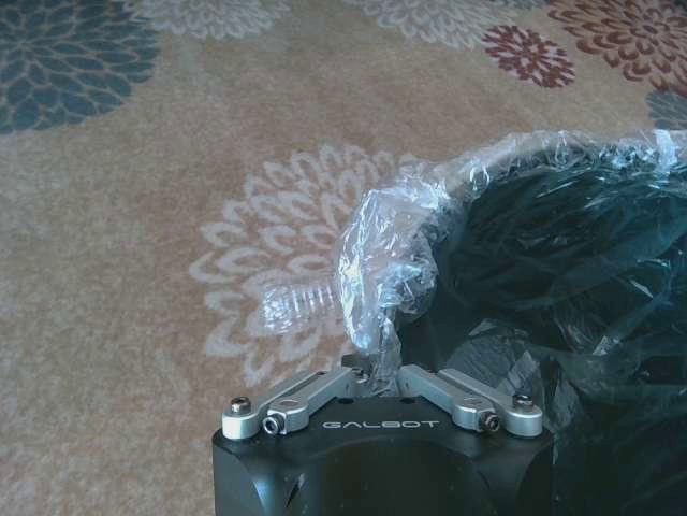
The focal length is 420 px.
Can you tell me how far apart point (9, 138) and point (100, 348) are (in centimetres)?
33.5

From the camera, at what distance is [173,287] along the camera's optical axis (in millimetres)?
491

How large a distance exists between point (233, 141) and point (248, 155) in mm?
35

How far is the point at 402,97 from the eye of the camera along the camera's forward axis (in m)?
0.752

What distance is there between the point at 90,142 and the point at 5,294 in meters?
0.234

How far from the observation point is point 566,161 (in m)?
0.196

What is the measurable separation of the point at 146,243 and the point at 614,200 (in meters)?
0.482

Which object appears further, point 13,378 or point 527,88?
point 527,88

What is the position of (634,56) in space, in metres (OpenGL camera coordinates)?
(0.692, 0.497, -1.002)

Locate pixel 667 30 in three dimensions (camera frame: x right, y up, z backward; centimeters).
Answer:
(84.9, 61.6, -111.0)

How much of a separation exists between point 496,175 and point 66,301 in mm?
468

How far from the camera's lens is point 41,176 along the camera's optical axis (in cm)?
53.1

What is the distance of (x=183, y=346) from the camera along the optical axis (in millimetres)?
458

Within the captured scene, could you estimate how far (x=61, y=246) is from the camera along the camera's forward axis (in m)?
0.490

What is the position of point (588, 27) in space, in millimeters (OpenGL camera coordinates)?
(602, 585, -1035)

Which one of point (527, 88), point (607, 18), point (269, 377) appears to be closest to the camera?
point (269, 377)

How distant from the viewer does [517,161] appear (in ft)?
0.618

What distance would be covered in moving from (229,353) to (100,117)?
1.317 feet

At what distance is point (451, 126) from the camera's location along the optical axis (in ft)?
2.419

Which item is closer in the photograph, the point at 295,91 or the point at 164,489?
the point at 164,489

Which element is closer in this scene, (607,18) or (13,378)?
(13,378)

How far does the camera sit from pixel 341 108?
27.82 inches

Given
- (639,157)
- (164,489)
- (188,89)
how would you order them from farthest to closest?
(188,89) → (164,489) → (639,157)
